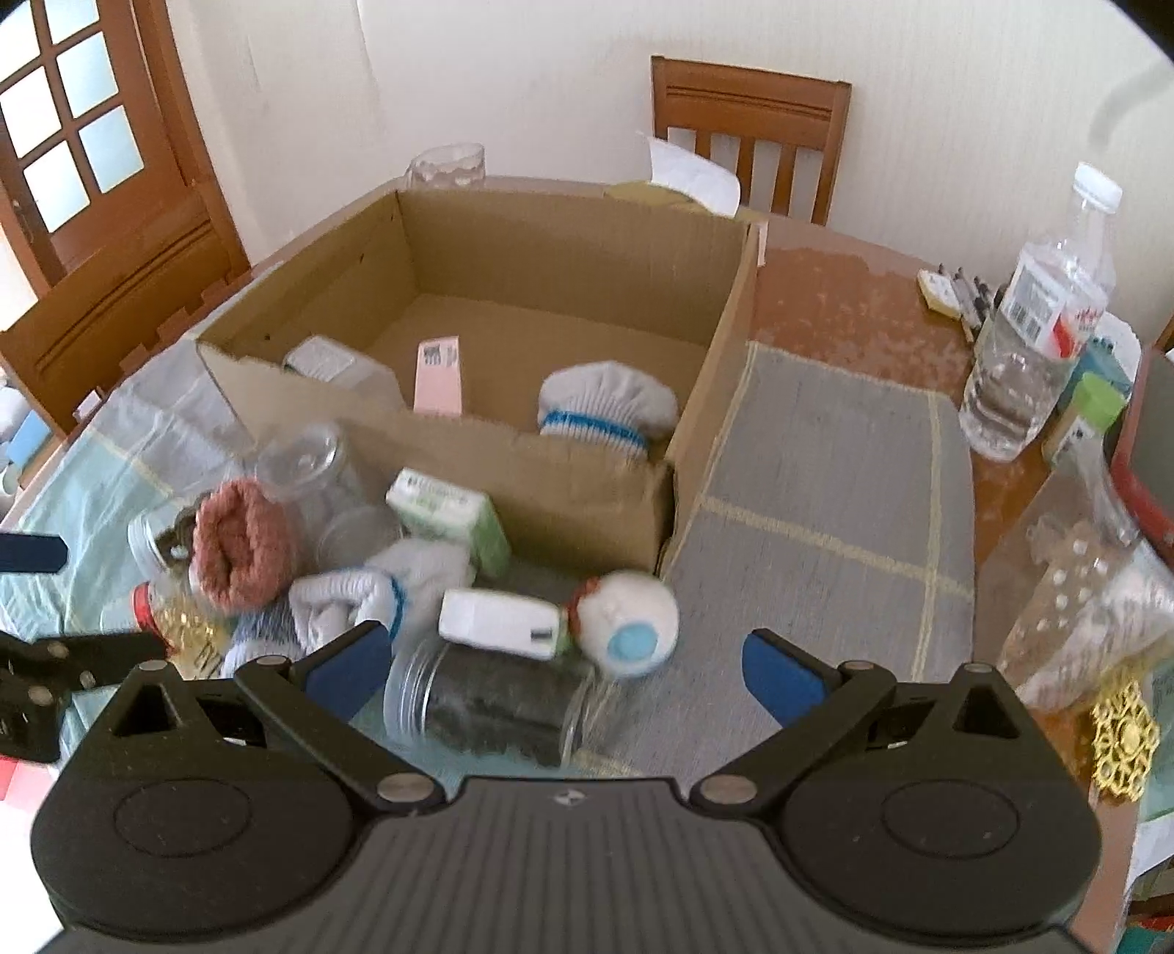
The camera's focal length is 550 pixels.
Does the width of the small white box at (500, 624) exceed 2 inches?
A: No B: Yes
A: No
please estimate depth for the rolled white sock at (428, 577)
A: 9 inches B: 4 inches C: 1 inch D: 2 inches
A: 9 inches
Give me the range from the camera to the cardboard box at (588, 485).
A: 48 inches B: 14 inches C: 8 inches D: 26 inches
C: 8 inches
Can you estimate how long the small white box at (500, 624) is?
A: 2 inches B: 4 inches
A: 2 inches
